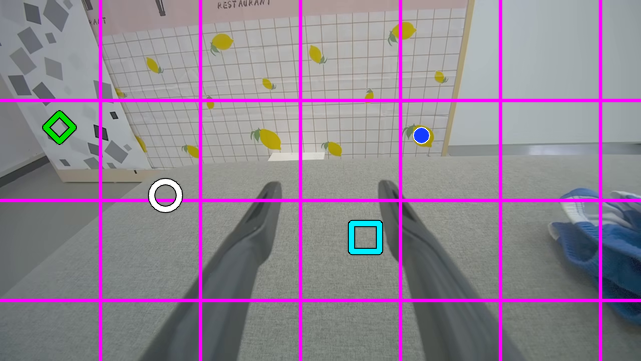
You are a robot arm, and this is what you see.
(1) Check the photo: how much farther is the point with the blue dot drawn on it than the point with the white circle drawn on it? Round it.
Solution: Approx. 53 cm
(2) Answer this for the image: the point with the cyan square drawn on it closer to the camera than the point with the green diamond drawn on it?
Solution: Yes
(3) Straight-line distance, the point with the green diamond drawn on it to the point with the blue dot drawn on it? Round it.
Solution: Approx. 156 cm
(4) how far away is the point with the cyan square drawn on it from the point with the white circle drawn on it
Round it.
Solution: Approx. 33 cm
